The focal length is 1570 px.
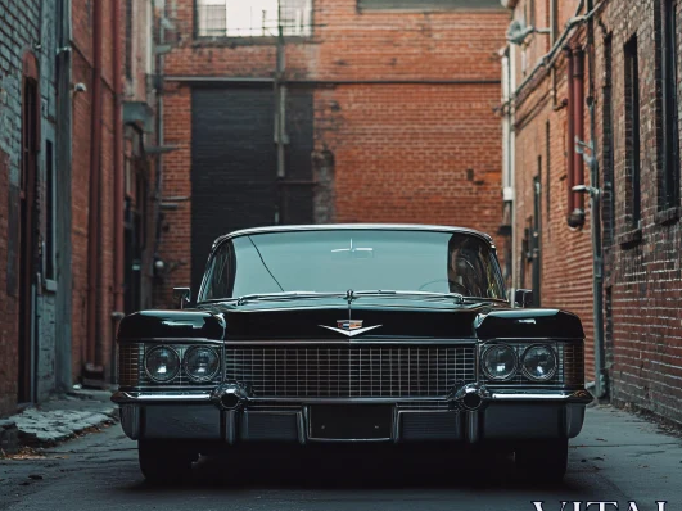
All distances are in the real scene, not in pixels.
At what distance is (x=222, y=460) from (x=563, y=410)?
284cm

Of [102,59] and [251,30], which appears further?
[251,30]

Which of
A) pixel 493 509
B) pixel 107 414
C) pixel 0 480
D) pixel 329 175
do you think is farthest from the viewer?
pixel 329 175

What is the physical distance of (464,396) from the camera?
788 cm

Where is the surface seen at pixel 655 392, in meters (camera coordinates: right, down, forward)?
(2.74, 1.19, 13.65)

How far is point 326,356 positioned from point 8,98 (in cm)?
663

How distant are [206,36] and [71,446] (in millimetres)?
17359

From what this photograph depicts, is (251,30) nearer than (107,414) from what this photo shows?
No

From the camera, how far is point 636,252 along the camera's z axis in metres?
14.6

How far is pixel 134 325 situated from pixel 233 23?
68.2ft

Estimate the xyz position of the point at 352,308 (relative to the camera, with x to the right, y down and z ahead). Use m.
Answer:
(0.06, 0.27, 8.07)

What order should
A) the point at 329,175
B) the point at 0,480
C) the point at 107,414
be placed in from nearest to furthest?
1. the point at 0,480
2. the point at 107,414
3. the point at 329,175

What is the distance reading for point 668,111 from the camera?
13625mm

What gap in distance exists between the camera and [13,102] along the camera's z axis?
1400 cm

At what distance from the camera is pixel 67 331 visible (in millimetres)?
17215

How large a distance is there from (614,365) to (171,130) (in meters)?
13.7

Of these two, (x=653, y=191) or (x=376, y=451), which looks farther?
(x=653, y=191)

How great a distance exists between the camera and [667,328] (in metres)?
13.0

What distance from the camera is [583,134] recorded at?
18554mm

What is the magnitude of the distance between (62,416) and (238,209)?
14367 mm

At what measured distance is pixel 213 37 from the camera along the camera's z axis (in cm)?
2836

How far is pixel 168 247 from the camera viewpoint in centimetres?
2801

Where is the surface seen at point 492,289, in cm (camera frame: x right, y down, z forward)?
(92, 21, 956)
